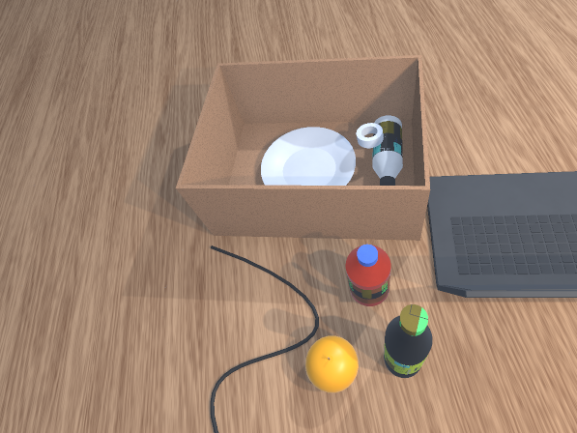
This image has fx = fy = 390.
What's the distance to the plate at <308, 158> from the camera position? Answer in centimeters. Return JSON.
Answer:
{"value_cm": 83.5}
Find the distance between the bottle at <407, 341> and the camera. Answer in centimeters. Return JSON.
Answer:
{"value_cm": 44.9}
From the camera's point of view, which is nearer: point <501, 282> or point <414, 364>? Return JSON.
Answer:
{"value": "point <414, 364>"}
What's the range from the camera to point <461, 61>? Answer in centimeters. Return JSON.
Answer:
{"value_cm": 90.2}
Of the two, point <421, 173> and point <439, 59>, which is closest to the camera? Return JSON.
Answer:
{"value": "point <421, 173>"}
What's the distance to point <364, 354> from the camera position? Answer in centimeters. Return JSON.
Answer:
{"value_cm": 62.6}
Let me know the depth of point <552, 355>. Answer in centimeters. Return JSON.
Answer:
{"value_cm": 56.6}
